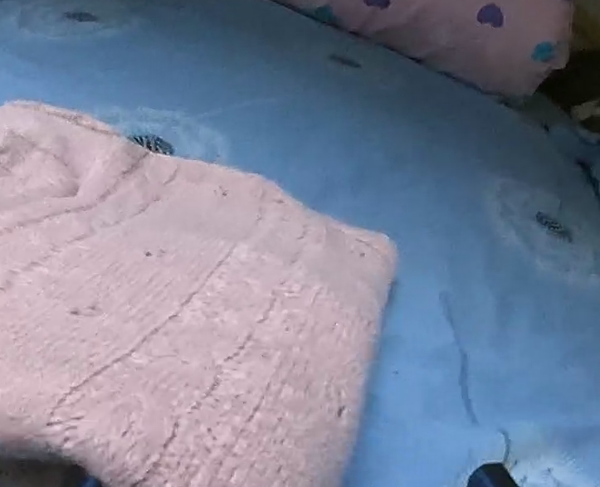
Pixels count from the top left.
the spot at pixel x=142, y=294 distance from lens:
16 centimeters.
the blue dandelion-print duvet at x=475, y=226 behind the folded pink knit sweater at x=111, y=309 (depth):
27 centimeters.
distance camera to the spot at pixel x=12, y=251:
16 centimeters.
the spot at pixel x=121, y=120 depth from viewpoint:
37 centimeters.
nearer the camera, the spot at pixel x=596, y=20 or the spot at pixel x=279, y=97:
The spot at pixel x=279, y=97.
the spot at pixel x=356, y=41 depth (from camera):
83 centimeters.
